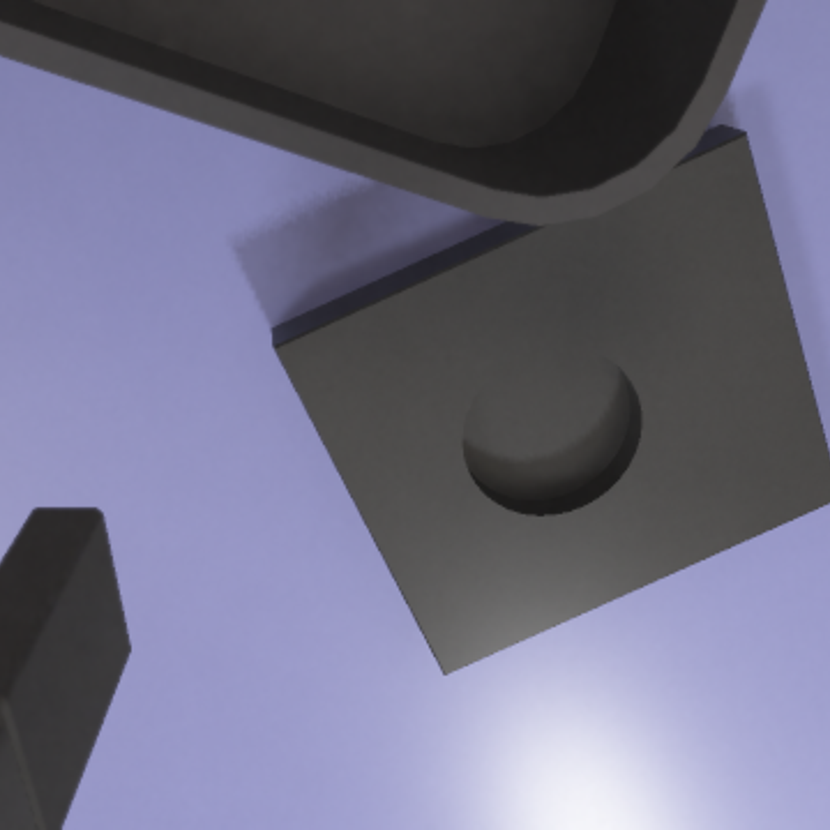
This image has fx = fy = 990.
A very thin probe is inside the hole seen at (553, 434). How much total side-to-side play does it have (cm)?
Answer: 3.3 centimeters
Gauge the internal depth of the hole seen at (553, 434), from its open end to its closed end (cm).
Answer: 0.6 centimeters
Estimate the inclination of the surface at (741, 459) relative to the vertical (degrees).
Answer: 90 deg
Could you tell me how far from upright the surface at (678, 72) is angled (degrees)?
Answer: 0 deg
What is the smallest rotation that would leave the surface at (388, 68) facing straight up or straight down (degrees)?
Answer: 0 deg
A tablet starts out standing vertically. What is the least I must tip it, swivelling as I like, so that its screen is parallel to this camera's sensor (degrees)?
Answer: 66 deg
